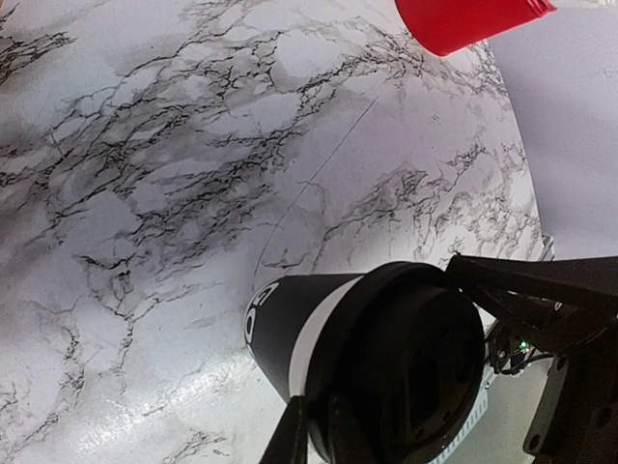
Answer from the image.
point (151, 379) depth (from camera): 16.3 centimeters
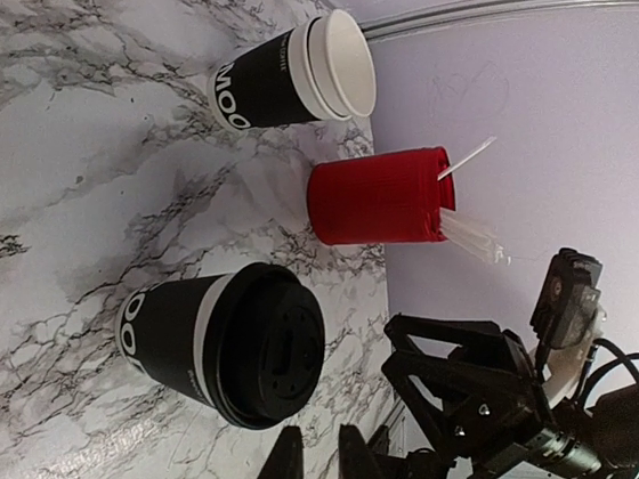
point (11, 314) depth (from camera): 16.5 centimeters
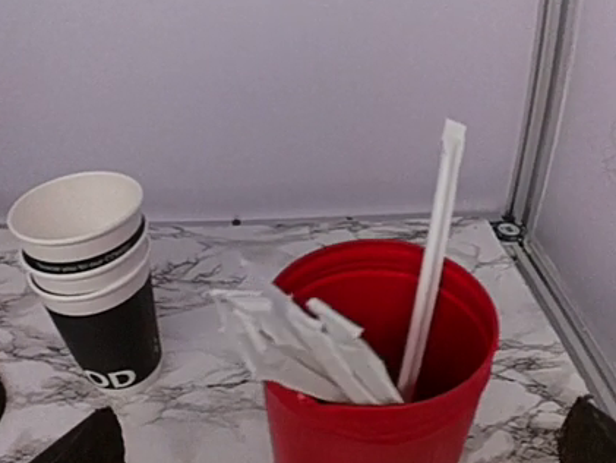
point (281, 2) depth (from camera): 46.3 centimeters
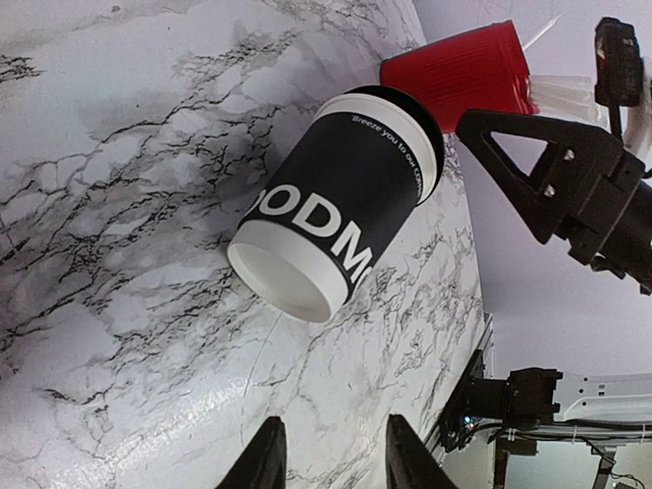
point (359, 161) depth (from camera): 15.2 centimeters
